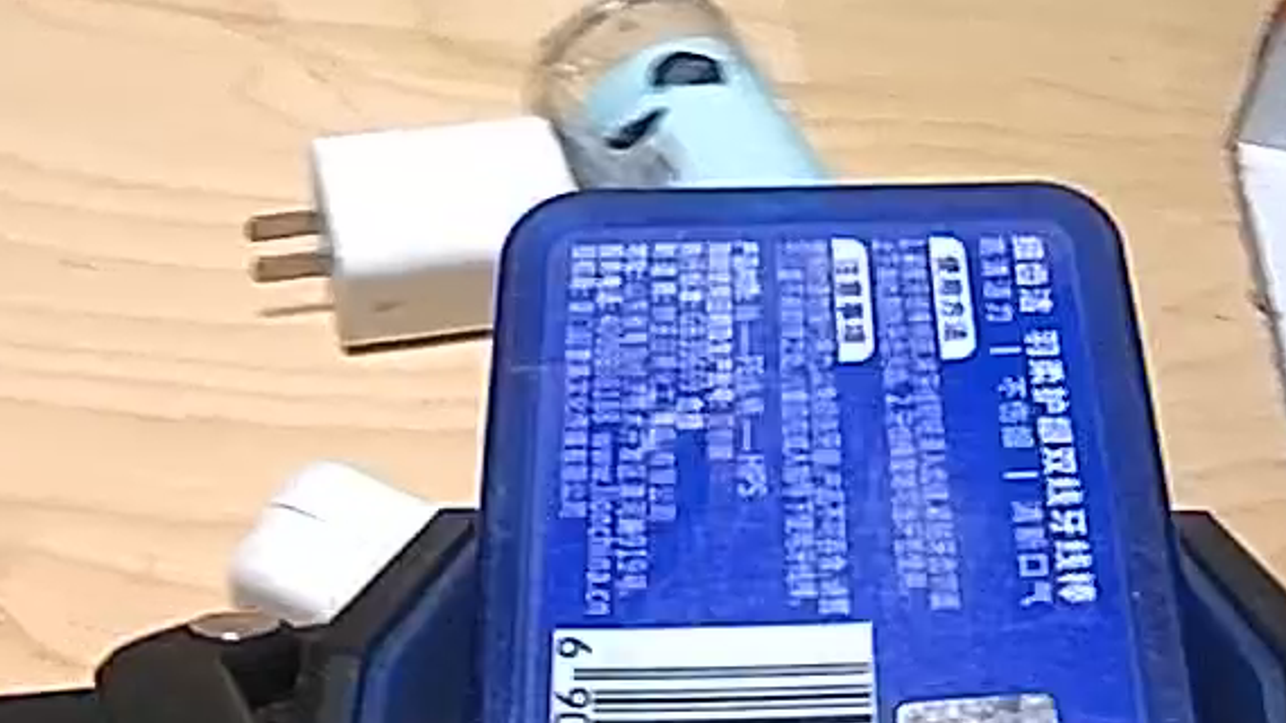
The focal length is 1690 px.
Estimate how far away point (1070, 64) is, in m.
0.441
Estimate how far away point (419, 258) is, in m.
0.308
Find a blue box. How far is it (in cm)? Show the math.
Pixel: (830, 697)
Edges: (483, 632), (1177, 619)
Apparent size = sqrt((1177 - 483)^2 + (632 - 619)^2) = 694 px
Physical size ≈ 5.1 cm
Depth = focal length * physical size / apparent size = 1690 * 5.1 / 694 = 12.4 cm
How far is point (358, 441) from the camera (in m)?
0.301
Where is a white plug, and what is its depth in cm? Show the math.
Pixel: (403, 227)
Edges: (401, 130), (424, 338)
Apparent size = sqrt((424 - 401)^2 + (338 - 130)^2) = 209 px
Physical size ≈ 4.2 cm
Depth = focal length * physical size / apparent size = 1690 * 4.2 / 209 = 34.0 cm
